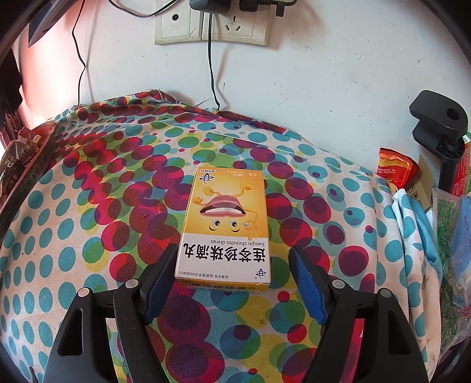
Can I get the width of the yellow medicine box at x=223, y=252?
5.0 cm
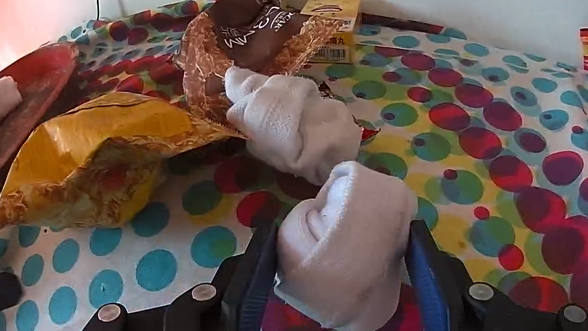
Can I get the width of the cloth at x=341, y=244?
4.1 cm
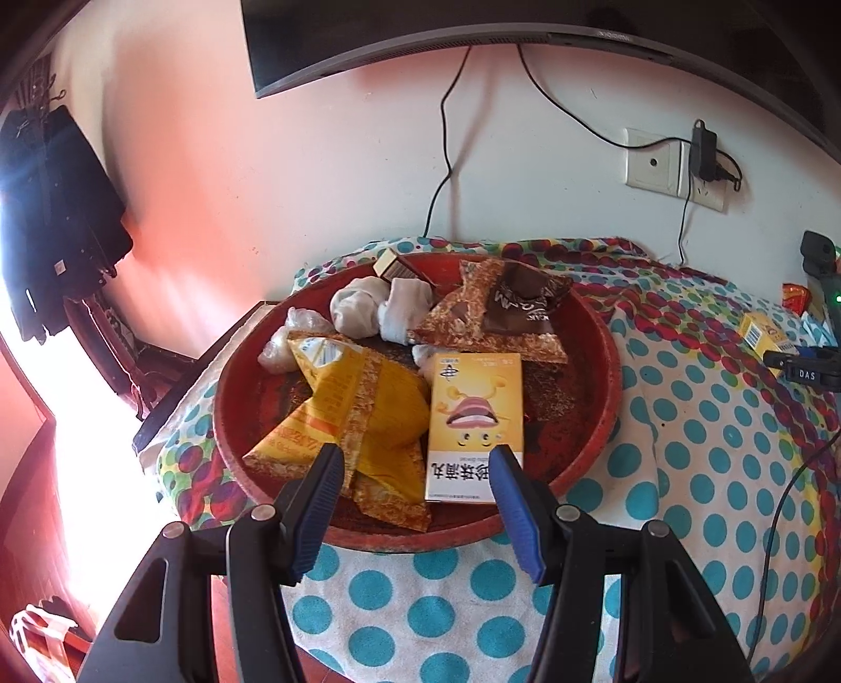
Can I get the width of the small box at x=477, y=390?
5.0 cm
